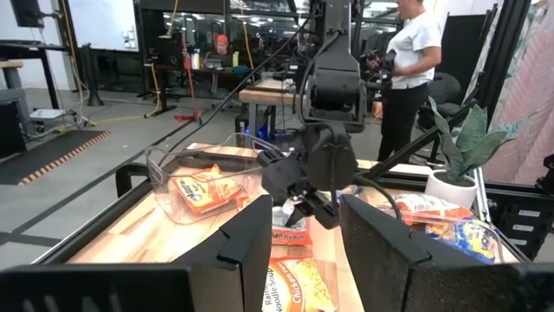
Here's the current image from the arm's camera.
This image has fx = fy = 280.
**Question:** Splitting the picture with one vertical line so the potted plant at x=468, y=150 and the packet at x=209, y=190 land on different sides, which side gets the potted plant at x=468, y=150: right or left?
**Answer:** right

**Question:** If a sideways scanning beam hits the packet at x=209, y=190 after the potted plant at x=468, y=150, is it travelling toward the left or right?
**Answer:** left

